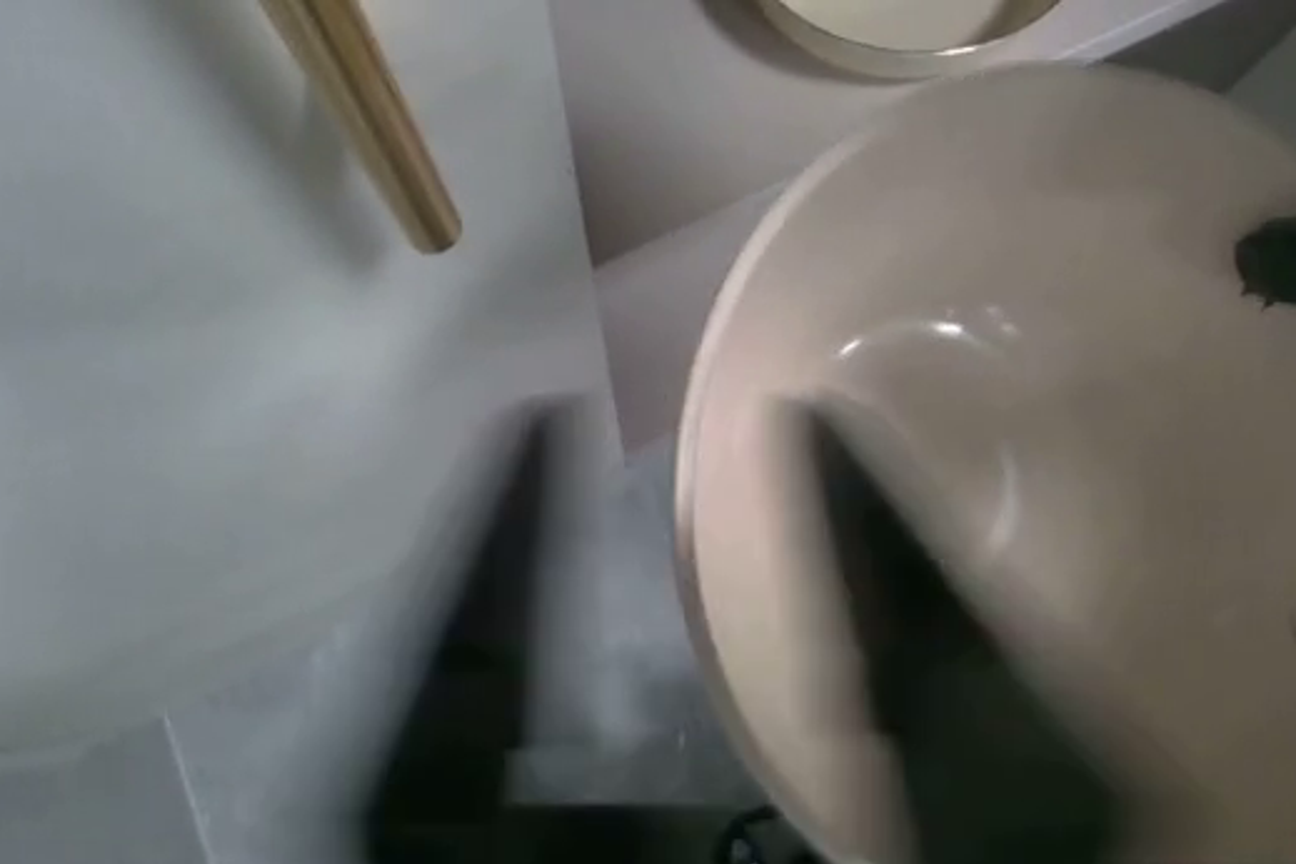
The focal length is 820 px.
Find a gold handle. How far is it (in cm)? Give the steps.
Location: (365, 113)
Opposite edges: (342, 132), (401, 94)
Size in pixels = √((401 - 342)² + (132 - 94)²) = 70 px
Actual size ≈ 1.1 cm
Depth = focal length × actual size / size in pixels = 820 × 1.1 / 70 = 12.9 cm
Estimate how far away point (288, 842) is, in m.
0.64
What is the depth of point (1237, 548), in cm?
14.0
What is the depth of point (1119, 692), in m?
0.14
